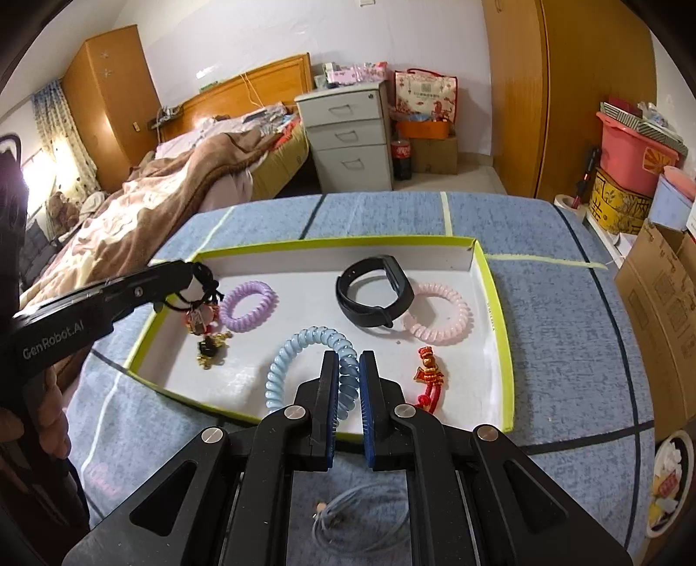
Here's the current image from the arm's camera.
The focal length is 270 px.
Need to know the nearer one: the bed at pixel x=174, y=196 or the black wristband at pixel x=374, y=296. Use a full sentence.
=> Weighing the bed at pixel x=174, y=196 against the black wristband at pixel x=374, y=296 for camera distance, the nearer is the black wristband.
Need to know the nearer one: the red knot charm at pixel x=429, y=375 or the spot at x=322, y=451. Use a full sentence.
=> Weighing the red knot charm at pixel x=429, y=375 against the spot at x=322, y=451 for camera distance, the nearer is the spot at x=322, y=451.
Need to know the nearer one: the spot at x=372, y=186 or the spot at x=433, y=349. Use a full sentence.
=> Weighing the spot at x=372, y=186 against the spot at x=433, y=349 for camera distance, the nearer is the spot at x=433, y=349.
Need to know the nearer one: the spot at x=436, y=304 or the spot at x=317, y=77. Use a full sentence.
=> Weighing the spot at x=436, y=304 against the spot at x=317, y=77 for camera distance, the nearer is the spot at x=436, y=304.
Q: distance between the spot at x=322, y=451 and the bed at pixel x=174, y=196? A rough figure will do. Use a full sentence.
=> The straight-line distance between the spot at x=322, y=451 and the bed at pixel x=174, y=196 is 0.90 m.
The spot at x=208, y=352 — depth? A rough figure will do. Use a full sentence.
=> The camera sees the spot at x=208, y=352 at a depth of 0.19 m.
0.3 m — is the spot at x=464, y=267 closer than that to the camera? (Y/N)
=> Y.
